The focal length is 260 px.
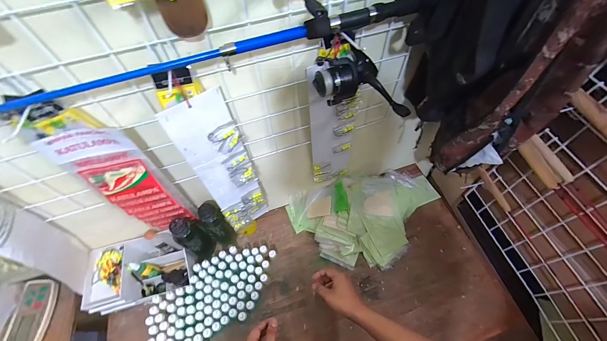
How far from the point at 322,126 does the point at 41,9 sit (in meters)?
0.421

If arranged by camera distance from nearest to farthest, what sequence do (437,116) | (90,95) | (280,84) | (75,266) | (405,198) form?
(90,95) < (280,84) < (437,116) < (75,266) < (405,198)

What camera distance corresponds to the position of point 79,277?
620mm

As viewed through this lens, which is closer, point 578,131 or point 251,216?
point 578,131

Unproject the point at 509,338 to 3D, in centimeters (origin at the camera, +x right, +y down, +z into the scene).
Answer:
(59.7, 48.5, 76.5)

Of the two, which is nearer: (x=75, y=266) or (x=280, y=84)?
(x=280, y=84)

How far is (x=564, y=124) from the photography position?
502 millimetres

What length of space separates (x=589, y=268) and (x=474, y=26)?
55.7 centimetres

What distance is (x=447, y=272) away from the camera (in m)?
0.707

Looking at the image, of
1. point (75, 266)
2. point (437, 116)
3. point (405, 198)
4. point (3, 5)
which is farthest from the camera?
point (405, 198)

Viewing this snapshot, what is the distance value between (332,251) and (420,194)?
1.090 feet

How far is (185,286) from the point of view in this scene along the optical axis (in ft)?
2.225

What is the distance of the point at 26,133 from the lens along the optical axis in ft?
1.163

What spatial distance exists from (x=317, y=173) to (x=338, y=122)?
20.1 cm

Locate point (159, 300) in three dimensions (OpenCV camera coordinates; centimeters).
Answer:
(-35.8, 32.4, 65.7)

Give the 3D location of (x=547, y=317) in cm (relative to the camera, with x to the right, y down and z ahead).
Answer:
(58.7, 35.4, 63.7)

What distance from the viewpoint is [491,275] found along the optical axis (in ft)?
2.256

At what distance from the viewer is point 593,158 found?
47.0 centimetres

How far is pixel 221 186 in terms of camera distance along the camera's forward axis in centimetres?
54.4

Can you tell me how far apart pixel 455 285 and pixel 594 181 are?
375 mm

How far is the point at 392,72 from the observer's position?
1.697 feet

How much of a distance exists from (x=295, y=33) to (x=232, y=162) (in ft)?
0.866

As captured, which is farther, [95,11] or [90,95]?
[90,95]
